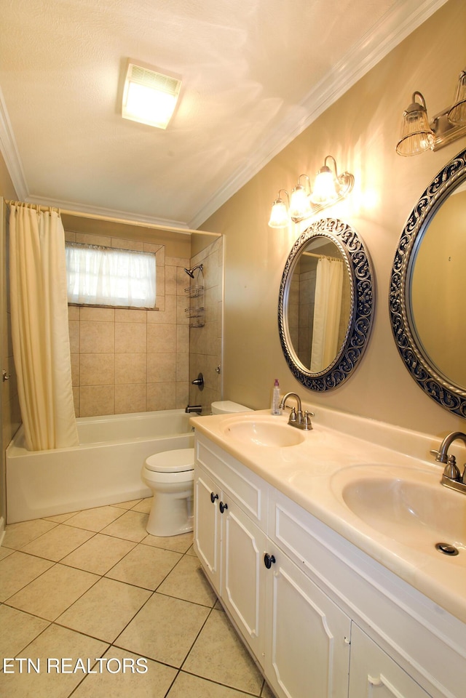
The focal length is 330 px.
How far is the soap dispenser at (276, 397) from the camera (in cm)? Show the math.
Endpoints: (276, 378), (275, 415)
Actual size ≈ 20.2 cm
Size in pixels = √((276 - 275)² + (415 - 378)²) = 37 px
Depth = focal length × actual size / size in pixels = 330 × 20.2 / 37 = 180.2 cm
